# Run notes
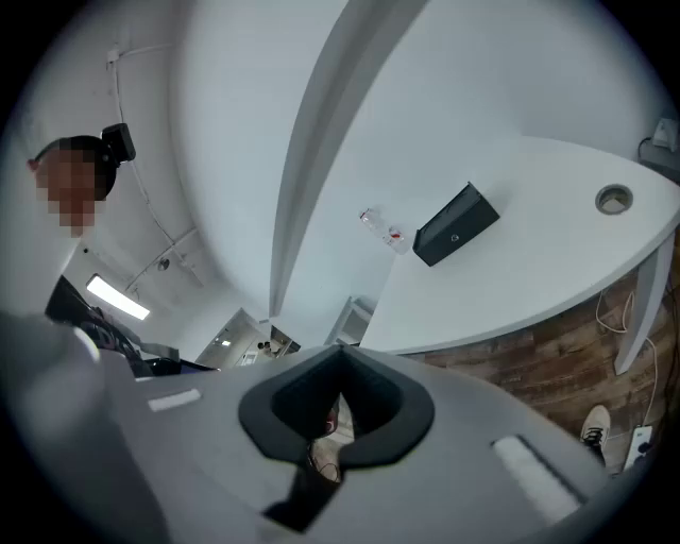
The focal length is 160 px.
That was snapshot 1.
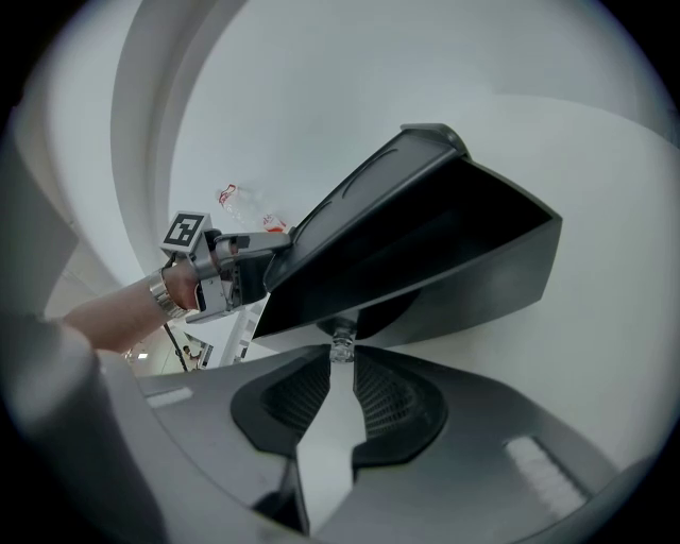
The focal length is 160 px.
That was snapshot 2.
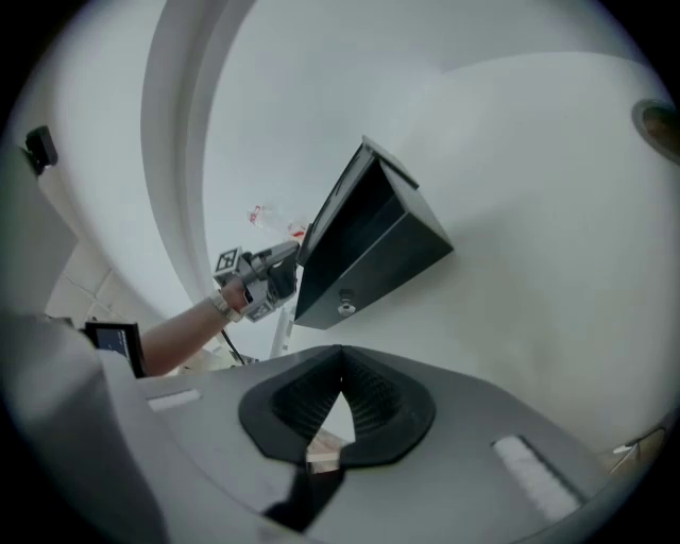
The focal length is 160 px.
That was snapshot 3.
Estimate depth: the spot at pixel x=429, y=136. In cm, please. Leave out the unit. 19.1
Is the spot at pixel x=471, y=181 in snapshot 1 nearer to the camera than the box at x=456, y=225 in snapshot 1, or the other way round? box at x=456, y=225 in snapshot 1
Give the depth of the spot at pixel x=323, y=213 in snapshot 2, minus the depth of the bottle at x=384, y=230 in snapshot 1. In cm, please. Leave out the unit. -56.0
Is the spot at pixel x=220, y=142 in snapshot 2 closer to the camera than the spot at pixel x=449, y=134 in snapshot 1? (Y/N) Y
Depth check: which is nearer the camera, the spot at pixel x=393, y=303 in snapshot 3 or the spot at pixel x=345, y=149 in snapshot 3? spot at pixel x=393, y=303 in snapshot 3
